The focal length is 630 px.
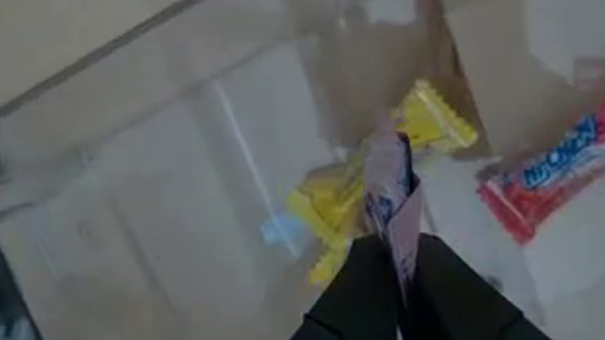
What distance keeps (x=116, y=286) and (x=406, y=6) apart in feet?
0.496

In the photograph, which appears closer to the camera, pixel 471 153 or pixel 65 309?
pixel 471 153

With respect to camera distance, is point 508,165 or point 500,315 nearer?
point 500,315

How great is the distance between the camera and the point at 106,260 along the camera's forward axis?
247 mm

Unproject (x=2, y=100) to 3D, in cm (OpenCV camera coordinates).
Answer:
(-11.4, -2.6, 24.3)

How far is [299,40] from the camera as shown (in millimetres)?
210

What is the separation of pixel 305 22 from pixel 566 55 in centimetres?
8.3

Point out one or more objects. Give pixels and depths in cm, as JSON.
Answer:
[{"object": "yellow candy", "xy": [346, 198], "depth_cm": 20.6}]

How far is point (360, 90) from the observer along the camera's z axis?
0.679 feet

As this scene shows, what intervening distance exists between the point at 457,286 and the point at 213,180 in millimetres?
156

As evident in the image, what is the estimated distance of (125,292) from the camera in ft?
0.814

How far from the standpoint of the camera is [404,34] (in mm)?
201

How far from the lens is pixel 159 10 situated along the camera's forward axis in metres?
0.220

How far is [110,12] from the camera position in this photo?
22.5cm

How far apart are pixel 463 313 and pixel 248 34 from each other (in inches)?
6.22

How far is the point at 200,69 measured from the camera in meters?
0.221

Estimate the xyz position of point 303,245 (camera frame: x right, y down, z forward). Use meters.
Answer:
(0.000, 0.026, 0.224)

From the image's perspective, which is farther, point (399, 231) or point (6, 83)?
point (6, 83)
